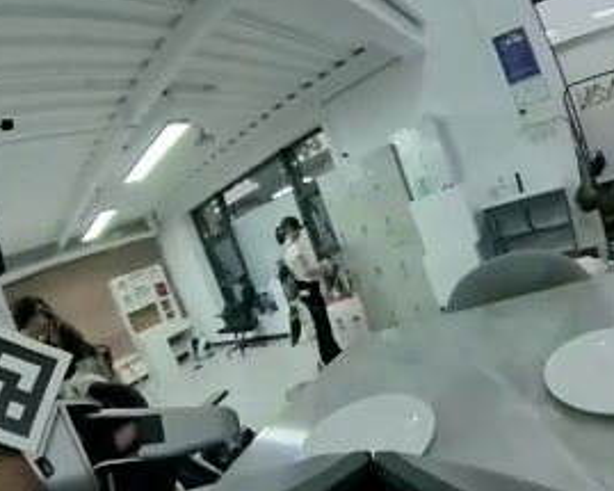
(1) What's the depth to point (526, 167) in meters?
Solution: 2.59 metres from the camera.
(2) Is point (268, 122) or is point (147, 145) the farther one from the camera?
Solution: I think point (268, 122).
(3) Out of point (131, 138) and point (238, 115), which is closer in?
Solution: Point (131, 138) is nearer the lens.
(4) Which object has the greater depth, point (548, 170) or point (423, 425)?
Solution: Point (548, 170) is further.
